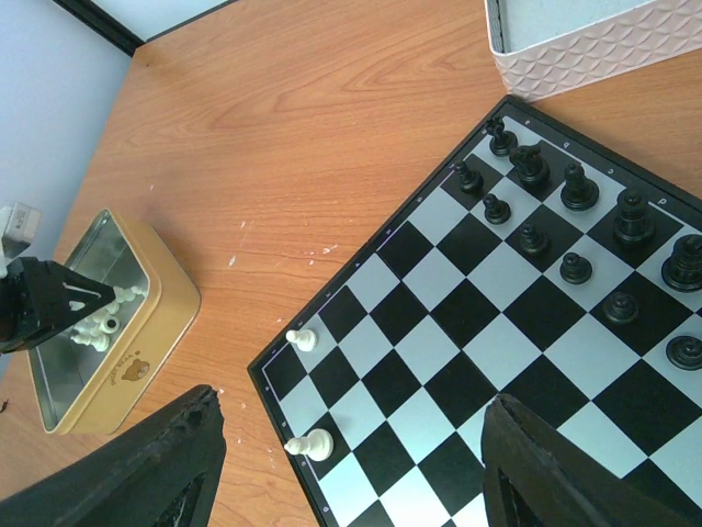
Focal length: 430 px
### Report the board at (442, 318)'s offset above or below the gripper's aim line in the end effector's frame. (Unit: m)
Down: 0.082 meters

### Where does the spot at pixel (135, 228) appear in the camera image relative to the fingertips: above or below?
Above

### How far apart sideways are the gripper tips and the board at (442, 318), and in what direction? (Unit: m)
Right: 0.054 meters

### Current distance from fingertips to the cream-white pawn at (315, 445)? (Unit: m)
0.197 meters

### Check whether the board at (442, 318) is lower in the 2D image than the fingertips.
No

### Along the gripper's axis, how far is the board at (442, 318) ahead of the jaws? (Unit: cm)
15.1 centimeters

